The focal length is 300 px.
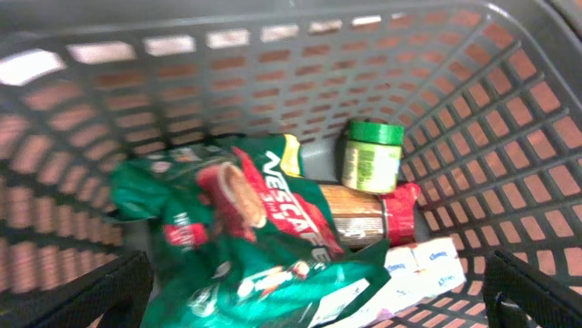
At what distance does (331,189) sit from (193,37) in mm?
241

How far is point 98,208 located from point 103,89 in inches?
4.72

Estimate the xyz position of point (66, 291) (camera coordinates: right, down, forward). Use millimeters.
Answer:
(-55, 31, 71)

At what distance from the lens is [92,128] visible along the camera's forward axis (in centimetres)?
21.3

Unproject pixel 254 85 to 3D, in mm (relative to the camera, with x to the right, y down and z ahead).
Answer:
(-32, -65, 242)

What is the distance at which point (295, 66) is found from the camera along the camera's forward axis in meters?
0.24

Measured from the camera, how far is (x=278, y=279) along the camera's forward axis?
0.19 metres

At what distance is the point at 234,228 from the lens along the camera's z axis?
20.6cm

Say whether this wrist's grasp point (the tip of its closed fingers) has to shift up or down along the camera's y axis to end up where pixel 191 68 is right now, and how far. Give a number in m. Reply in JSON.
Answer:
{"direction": "up", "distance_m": 0.099}

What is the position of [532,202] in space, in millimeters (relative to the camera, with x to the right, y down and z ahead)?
(224, 36, 273)

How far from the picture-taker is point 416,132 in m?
0.38

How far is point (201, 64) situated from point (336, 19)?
9.9 centimetres

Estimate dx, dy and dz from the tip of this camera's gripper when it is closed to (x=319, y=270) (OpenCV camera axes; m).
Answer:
(0.020, 0.041, 0.114)

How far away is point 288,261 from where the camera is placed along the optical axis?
0.20 metres

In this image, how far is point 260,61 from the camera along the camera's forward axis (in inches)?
8.65

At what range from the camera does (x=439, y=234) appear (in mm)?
378

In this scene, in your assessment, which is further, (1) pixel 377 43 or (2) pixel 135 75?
(1) pixel 377 43

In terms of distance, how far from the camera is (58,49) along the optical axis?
154mm

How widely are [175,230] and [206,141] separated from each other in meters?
0.09

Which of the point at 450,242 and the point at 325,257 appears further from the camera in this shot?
the point at 450,242

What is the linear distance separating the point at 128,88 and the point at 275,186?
14.6 centimetres

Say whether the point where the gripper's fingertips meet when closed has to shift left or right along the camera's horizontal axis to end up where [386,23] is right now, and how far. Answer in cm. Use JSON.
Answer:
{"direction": "right", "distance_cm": 7.4}

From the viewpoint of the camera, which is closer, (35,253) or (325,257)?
(35,253)

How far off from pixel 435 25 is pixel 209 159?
22.5cm

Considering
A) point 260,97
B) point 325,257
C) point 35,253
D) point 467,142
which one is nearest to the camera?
point 35,253

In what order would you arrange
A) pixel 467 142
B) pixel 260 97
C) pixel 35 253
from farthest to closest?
1. pixel 467 142
2. pixel 260 97
3. pixel 35 253

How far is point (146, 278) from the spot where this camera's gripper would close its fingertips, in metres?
0.05
